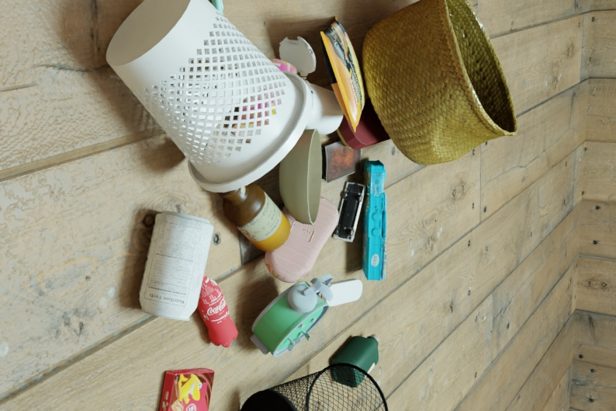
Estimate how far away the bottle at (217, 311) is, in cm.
105.2
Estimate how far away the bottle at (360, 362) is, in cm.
143.4
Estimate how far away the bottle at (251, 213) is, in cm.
107.2
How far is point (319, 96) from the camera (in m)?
1.104
